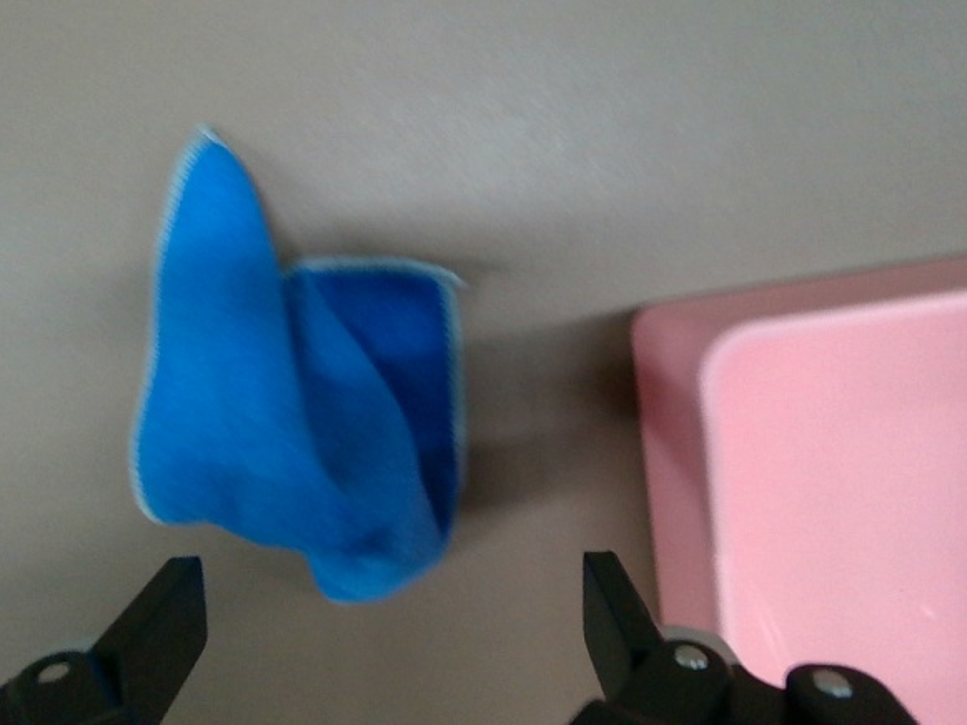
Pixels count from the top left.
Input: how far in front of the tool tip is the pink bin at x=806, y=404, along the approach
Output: The pink bin lies ahead of the gripper tips, along the gripper axis, by 10.7 centimetres.
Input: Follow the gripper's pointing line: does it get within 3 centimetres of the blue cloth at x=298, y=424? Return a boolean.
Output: False
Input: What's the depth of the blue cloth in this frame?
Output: The picture puts the blue cloth at a depth of 25.2 centimetres.
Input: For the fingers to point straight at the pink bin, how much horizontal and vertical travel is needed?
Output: Getting the TCP in line with the pink bin takes 16.7 centimetres to the right and 1.5 centimetres up.
